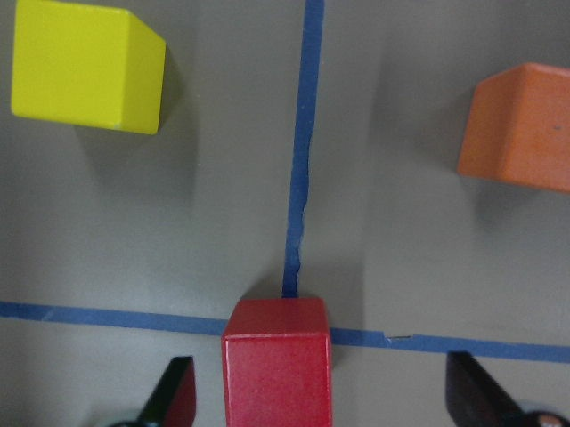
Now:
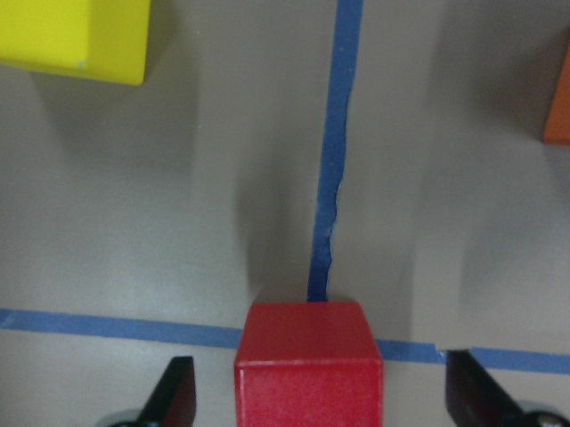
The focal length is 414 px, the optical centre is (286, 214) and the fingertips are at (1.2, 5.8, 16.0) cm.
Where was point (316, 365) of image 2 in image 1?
[281, 337]
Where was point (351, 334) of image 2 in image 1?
[310, 318]
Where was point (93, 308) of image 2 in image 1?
[115, 304]
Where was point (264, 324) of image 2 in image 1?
[247, 312]
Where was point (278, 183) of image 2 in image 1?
[258, 206]
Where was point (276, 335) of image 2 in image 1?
[254, 319]
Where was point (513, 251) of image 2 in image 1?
[441, 257]
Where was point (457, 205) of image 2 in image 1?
[395, 222]
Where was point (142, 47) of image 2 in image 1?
[157, 107]
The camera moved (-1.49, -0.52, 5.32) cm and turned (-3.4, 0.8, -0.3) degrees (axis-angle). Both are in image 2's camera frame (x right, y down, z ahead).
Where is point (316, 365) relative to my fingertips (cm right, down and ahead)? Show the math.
Match in image 1: (281, 337)
Lens distortion: small
With the camera's turn undone = (281, 337) rotated by (3.4, -0.8, 0.3) degrees = (275, 311)
Shift in y = 311 - 365 = -54 px
Pixels from centre = 311 - 214 = 97 px
Depth = (focal length * move down - pixels from centre * move ahead) / shift = (414 * (-0.52) - 97 * 5.32) / (-54) = (-215.28 - 516.04) / (-54) = -731.32 / (-54) = 13.5 cm
Right of the camera = (x - centre x) * depth / focal length = (316 - 286) * 13.5 / 414 = 1.0 cm
Down from the camera = (y - centre y) * depth / focal length = (365 - 214) * 13.5 / 414 = 4.9 cm
Offset = (right, down, depth) - fingertips = (1.0, 4.9, 13.5) - (1.2, 5.8, 16.0) = (-0.2, -0.9, -2.5) cm
Between the fingers? maybe
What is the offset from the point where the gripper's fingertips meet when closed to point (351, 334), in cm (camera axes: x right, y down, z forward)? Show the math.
Match in image 1: (310, 318)
Lens distortion: small
With the camera's turn undone = (310, 318) rotated by (3.4, -0.8, 0.3) degrees = (303, 292)
Shift in x = 303 - 351 = -48 px
Pixels from centre = 303 - 286 = 17 px
Depth = (focal length * move right - pixels from centre * move ahead) / shift = (414 * (-1.49) - 17 * 5.32) / (-48) = (-616.86 - 90.44) / (-48) = -707.3 / (-48) = 14.7 cm
Right of the camera = (x - centre x) * depth / focal length = (351 - 286) * 14.7 / 414 = 2.3 cm
Down from the camera = (y - centre y) * depth / focal length = (334 - 214) * 14.7 / 414 = 4.3 cm
Offset = (right, down, depth) - fingertips = (2.3, 4.3, 14.7) - (1.2, 5.8, 16.0) = (1.1, -1.5, -1.3) cm
Between the fingers? maybe
